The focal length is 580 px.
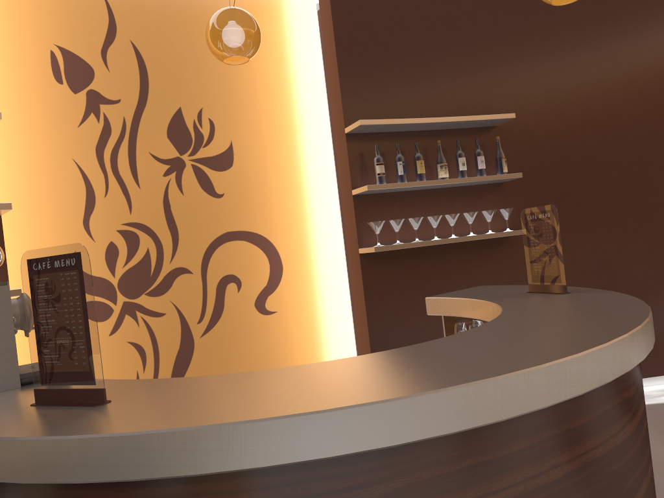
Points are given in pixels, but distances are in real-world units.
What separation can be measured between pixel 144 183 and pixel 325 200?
1.50 metres

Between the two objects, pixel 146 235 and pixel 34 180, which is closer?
pixel 34 180

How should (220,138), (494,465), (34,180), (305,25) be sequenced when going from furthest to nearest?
1. (305,25)
2. (220,138)
3. (34,180)
4. (494,465)

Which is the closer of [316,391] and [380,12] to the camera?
[316,391]

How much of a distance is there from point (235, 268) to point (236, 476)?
3302mm

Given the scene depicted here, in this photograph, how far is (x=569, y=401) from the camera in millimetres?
1450

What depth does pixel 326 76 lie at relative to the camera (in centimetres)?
569

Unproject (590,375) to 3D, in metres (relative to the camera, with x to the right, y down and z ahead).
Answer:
(0.64, 0.31, 1.42)

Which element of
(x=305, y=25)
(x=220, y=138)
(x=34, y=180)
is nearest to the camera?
(x=34, y=180)

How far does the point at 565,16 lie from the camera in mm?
4633

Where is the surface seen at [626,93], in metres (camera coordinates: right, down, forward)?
(2.39, -1.27, 4.67)

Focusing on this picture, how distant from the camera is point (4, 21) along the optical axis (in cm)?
375

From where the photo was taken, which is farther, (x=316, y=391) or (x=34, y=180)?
(x=34, y=180)

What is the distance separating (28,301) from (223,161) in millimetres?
3004

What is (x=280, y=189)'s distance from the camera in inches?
184

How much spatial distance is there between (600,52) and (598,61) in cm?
7

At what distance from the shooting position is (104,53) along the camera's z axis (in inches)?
159

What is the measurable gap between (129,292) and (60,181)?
2.88 feet

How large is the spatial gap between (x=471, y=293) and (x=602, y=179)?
2.23 metres

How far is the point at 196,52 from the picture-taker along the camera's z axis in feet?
14.4

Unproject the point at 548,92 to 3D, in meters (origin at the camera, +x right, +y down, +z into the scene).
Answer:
(1.73, -1.25, 4.60)

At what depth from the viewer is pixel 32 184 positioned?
3.78 m

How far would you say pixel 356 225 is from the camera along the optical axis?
4118mm
